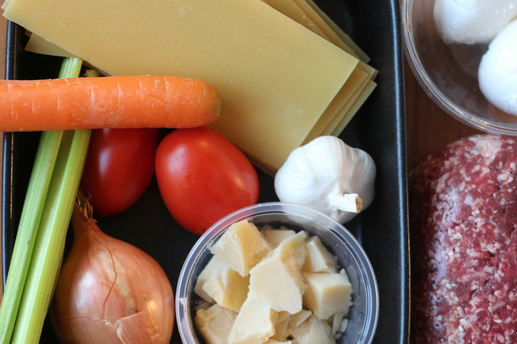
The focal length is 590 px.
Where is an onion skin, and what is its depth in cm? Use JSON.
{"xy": [111, 302], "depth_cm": 30.2}
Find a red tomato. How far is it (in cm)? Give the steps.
Position in the image: (203, 177)
Opposite edges: (162, 140), (239, 208)
Size in the image = √((239 - 162)² + (208 - 140)²) = 103 px
Real size ≈ 5.7 cm
Distance = focal length × real size / size in the image = 590 × 5.7 / 103 = 32.7 cm
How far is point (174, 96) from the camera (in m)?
0.319
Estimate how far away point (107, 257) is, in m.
0.311
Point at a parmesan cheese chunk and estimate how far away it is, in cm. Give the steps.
Position in the image: (281, 276)
Opposite edges: (271, 308), (297, 233)
Size in the image = √((297 - 271)² + (308 - 233)²) = 79 px
Real size ≈ 4.1 cm
Distance = focal length × real size / size in the image = 590 × 4.1 / 79 = 30.6 cm
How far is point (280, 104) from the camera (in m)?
0.344
